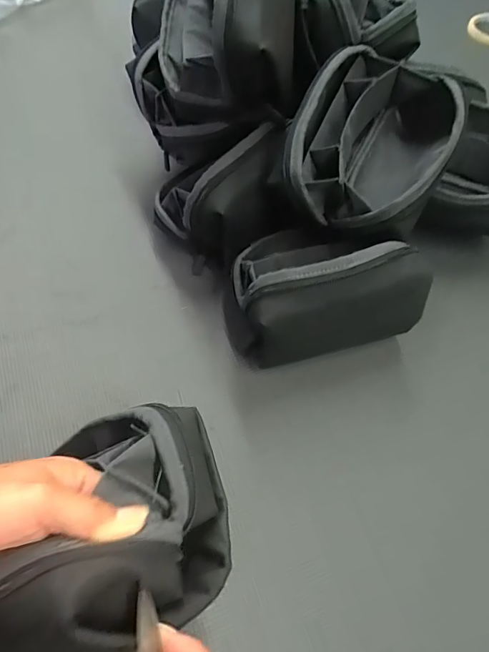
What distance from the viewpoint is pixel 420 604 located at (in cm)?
46.3

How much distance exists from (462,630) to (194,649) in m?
0.383

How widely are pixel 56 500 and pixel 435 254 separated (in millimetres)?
478

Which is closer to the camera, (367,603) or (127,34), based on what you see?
(367,603)

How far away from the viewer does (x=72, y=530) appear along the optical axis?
204 mm

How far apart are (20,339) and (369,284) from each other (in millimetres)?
345

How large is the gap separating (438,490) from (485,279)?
0.256 m

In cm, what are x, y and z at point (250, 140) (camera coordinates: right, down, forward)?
(0.6, -17.4, 41.4)

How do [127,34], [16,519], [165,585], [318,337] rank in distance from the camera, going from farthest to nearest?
[127,34] → [318,337] → [165,585] → [16,519]

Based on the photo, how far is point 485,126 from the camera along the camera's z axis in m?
0.500

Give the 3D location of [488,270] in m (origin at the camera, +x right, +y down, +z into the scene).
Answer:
(0.293, -0.066, 0.529)

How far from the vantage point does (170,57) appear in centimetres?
43.6

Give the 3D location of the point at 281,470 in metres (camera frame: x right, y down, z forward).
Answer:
(0.044, 0.174, 0.530)

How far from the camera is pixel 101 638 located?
18.9 cm

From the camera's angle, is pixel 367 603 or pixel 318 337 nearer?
pixel 318 337

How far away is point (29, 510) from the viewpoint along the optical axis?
19.2 cm

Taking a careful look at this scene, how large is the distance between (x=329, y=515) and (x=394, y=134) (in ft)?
1.395

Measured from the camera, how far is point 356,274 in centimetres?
34.7

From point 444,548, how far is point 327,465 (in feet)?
0.494

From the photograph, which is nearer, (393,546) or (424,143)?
(424,143)

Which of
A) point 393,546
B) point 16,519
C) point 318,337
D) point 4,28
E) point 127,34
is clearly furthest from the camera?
point 4,28

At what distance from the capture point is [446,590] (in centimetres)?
46.7

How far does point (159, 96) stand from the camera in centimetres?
45.8
